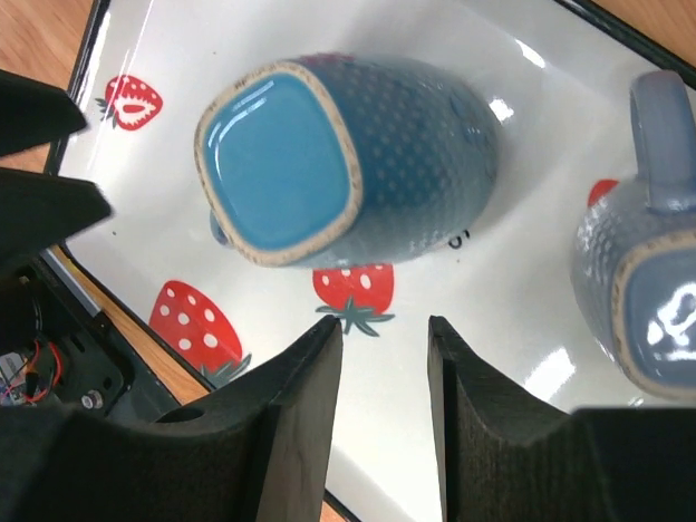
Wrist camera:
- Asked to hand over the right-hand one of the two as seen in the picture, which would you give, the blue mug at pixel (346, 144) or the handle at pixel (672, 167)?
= the handle
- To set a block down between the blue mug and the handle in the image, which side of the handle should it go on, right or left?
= left
